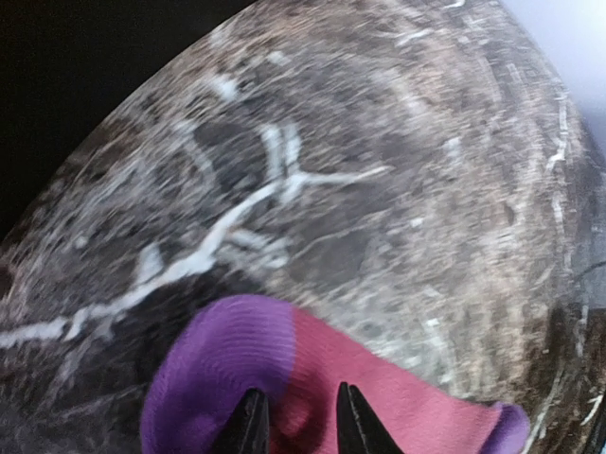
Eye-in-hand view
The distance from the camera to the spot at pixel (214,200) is 0.109 m.
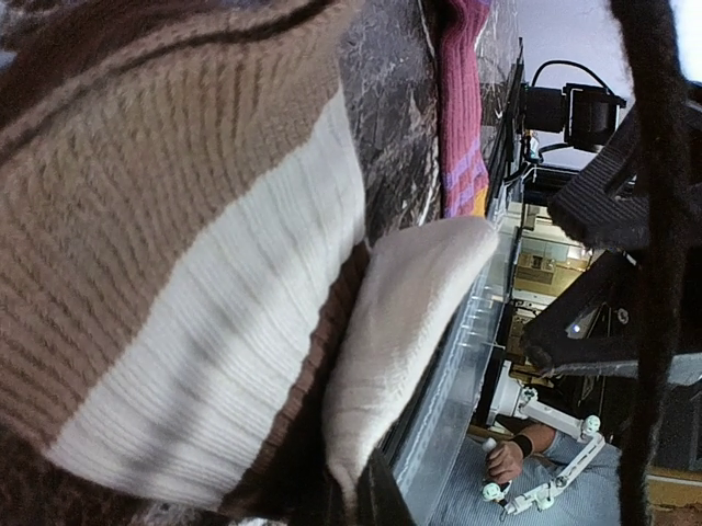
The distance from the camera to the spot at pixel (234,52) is 0.058 m.
